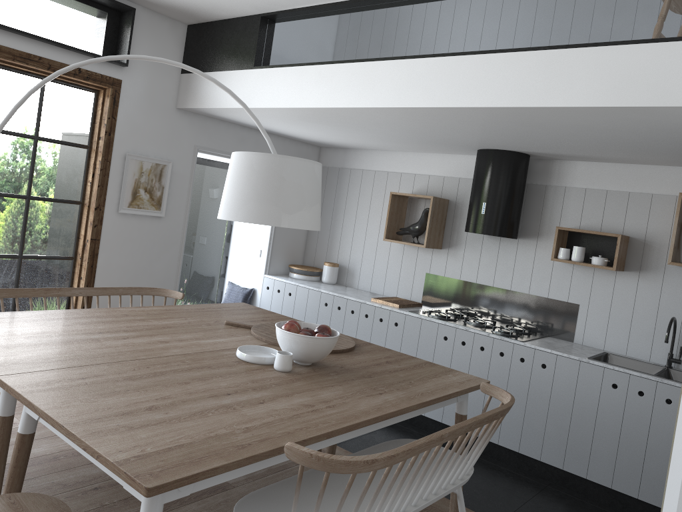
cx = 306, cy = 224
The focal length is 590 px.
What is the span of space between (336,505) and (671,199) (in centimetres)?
345

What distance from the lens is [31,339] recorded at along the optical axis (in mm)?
2565

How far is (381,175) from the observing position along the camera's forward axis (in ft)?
19.1

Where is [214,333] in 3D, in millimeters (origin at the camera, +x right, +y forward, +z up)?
(-495, 3171, -584)

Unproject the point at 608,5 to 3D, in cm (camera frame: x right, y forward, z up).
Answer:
(145, 283, 106)

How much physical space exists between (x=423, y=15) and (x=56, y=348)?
8.80 feet

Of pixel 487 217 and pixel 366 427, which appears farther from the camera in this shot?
pixel 487 217

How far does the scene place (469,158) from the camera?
205 inches

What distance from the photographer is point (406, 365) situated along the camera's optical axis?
10.1 feet

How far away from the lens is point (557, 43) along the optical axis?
9.78 feet

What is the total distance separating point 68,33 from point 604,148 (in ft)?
12.6

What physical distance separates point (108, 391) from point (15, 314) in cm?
117

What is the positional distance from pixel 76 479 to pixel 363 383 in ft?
5.00

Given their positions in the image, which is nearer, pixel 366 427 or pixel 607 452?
pixel 366 427

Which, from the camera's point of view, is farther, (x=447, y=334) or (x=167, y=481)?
(x=447, y=334)

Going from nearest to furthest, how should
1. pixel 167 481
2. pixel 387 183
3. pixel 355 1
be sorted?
pixel 167 481, pixel 355 1, pixel 387 183

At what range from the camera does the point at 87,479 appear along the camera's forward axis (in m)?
2.93

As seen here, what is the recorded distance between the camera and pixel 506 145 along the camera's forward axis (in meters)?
4.36

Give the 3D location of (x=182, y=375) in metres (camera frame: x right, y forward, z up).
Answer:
(-0.50, 2.37, -0.61)

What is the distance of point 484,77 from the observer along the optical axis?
3.14 metres

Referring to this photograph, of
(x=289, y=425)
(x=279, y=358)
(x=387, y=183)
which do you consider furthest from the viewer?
(x=387, y=183)

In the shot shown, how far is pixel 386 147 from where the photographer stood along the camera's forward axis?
556cm

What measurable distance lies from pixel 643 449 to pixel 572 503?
56 cm
